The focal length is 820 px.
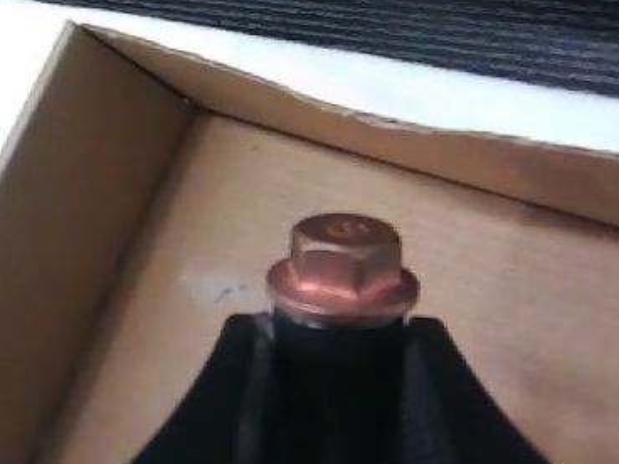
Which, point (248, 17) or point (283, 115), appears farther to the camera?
point (248, 17)

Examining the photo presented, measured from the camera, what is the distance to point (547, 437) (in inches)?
6.93

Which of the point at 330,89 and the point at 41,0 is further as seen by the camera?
the point at 41,0

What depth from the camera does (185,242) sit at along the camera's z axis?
22.5 cm

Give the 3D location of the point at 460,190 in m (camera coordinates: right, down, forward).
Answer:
(0.037, -0.010, 0.199)

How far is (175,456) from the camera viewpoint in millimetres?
82

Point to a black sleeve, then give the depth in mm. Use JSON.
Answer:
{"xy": [330, 437], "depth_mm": 108}

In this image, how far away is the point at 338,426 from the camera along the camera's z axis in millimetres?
108

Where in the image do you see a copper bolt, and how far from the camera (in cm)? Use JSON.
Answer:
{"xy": [343, 269], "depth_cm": 10.5}

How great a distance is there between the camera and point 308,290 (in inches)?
4.18

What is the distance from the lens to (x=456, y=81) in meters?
0.21

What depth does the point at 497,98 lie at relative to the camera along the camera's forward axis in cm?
20.4

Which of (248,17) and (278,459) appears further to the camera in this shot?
(248,17)

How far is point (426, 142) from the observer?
0.17 meters

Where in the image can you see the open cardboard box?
(2,345)

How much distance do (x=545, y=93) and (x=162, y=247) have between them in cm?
11.0

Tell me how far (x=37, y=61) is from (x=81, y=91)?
8.1 centimetres

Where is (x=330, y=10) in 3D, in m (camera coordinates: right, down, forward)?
(0.006, -0.064, 0.231)

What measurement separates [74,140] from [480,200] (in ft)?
0.33

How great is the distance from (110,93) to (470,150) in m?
0.09
